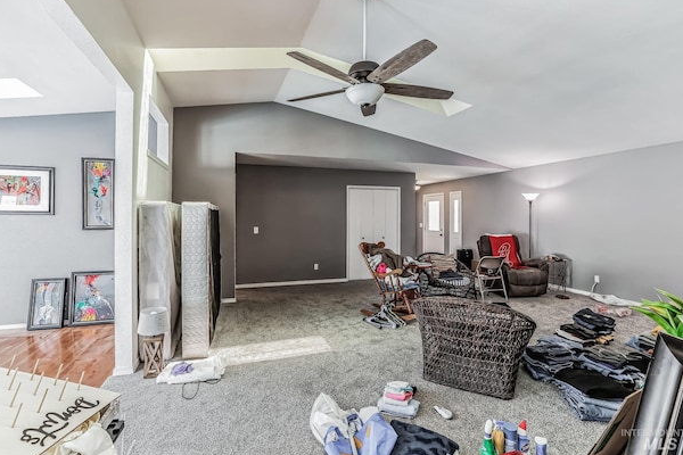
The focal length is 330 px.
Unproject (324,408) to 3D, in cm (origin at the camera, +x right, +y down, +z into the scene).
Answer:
(-11, 117, 212)

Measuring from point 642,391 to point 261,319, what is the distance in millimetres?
3937

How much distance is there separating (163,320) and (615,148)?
6290mm

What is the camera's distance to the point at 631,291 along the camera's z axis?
4.87 metres

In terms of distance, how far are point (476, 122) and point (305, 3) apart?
3041 mm

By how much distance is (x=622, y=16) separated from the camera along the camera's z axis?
2.43m

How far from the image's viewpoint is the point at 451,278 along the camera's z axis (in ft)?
15.5

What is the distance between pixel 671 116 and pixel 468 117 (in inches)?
86.1

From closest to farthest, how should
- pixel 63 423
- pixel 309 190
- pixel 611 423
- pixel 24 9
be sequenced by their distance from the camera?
1. pixel 63 423
2. pixel 611 423
3. pixel 24 9
4. pixel 309 190

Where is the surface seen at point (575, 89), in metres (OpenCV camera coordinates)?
(2.51, -1.48, 3.53)

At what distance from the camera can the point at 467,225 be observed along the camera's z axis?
810cm

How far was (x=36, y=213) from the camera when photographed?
3802mm

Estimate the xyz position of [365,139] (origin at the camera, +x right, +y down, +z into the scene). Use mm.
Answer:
(423, -1543, 5719)

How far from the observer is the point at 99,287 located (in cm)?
399

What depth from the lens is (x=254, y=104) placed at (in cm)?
517

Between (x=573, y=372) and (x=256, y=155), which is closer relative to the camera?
(x=573, y=372)

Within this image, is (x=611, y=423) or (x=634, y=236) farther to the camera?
(x=634, y=236)

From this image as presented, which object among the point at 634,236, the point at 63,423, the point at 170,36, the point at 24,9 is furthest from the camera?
the point at 634,236

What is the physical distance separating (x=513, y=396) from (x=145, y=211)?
3.38m

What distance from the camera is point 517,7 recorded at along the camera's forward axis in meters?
2.50

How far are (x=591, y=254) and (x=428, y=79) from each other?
161 inches

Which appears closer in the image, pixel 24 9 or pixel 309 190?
pixel 24 9

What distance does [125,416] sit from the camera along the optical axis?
2.13 m
